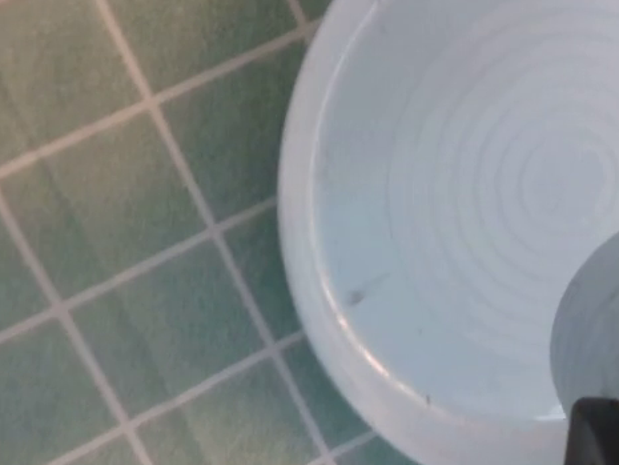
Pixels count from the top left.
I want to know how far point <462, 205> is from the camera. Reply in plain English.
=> Close to 270 millimeters.
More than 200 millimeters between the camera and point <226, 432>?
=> yes
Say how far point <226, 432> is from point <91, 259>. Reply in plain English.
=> Looks like 76 millimeters.
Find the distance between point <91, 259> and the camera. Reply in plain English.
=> That's 274 millimeters.
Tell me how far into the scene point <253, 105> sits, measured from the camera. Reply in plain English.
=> Looks like 276 millimeters.
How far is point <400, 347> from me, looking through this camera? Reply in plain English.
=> Looks like 271 millimeters.
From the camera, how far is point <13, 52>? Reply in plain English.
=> Depth: 265 millimeters.
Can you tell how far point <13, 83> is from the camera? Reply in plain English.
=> About 266 millimeters.
